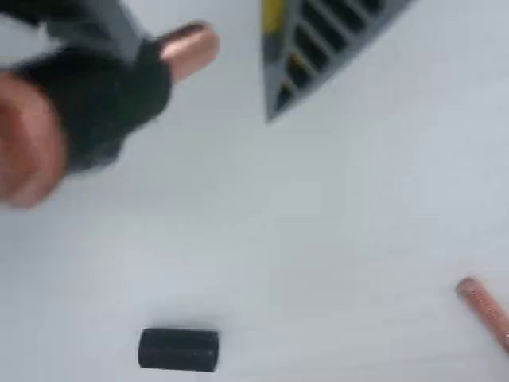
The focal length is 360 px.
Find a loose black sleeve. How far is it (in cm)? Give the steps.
Position in the image: (177, 349)
Opposite edges: (138, 347), (218, 351)
Apparent size = sqrt((218 - 138)^2 + (351 - 347)^2) = 80 px
Actual size: about 5.2 cm
Distance = focal length * actual size / apparent size = 360 * 5.2 / 80 = 23.4 cm
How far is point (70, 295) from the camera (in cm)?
26.0
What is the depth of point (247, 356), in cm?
23.3
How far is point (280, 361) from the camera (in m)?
0.232
